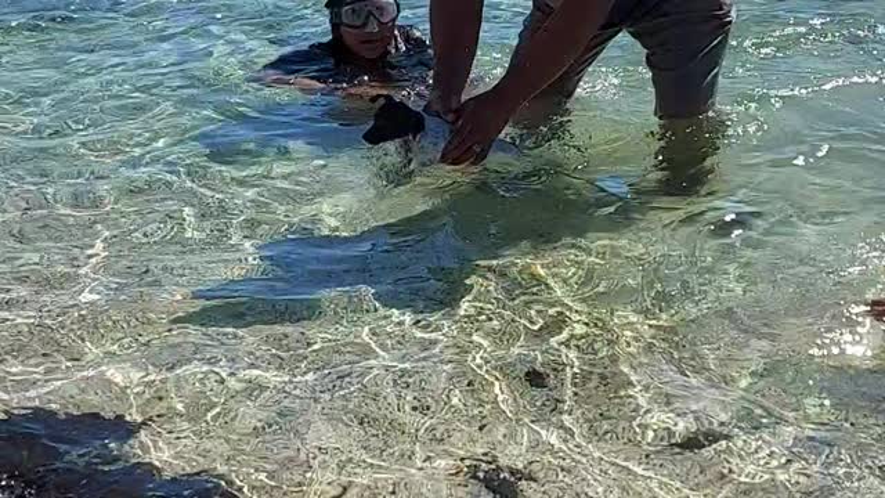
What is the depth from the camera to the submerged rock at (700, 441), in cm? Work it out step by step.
Edge pixels: (669, 445), (730, 436)
Physical size parallel to the image plane ≈ 18.4 cm
Size in pixels = sqrt((730 - 669)^2 + (445 - 436)^2) = 62 px
Focal length ≈ 1160 px
Depth = focal length * physical size / size in pixels = 1160 * 18.4 / 62 = 344.3 cm
